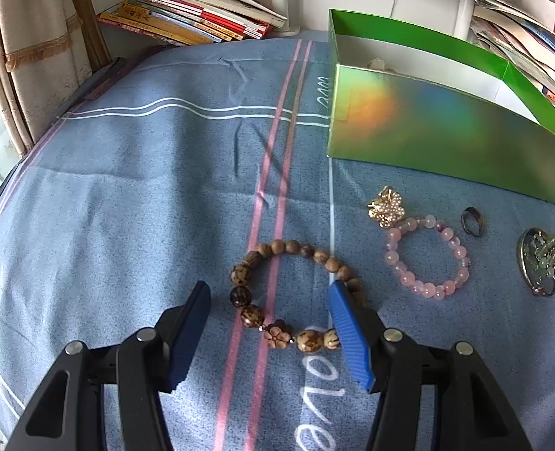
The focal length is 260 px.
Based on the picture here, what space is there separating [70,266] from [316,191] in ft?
0.59

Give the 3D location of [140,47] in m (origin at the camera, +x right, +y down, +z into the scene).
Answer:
(-0.261, -0.343, 0.358)

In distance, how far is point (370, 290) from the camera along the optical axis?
12.7 centimetres

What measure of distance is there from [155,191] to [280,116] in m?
0.12

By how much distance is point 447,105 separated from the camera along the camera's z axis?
11.8cm

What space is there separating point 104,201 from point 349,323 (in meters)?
0.19

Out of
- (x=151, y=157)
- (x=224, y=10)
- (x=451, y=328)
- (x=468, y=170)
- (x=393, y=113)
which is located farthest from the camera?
(x=224, y=10)

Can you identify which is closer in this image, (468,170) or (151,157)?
(468,170)

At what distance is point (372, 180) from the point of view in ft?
0.55

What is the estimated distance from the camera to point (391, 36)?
0.755 feet

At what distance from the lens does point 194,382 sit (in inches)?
4.02

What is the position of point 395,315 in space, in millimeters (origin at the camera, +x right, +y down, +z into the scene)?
(62, 47, 118)

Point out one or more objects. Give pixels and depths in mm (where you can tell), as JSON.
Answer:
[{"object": "gold flower charm", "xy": [388, 207], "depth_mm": 140}, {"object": "pink bead bracelet", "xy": [427, 260]}, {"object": "brown wooden bead bracelet", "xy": [289, 285]}, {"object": "curtain", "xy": [30, 50]}, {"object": "dark ring", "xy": [472, 222]}]

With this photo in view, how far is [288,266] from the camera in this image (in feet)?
0.45

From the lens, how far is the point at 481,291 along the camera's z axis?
4.69 inches

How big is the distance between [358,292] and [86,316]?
0.527ft

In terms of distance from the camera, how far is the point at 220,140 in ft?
0.64

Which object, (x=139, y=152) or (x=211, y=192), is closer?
(x=211, y=192)
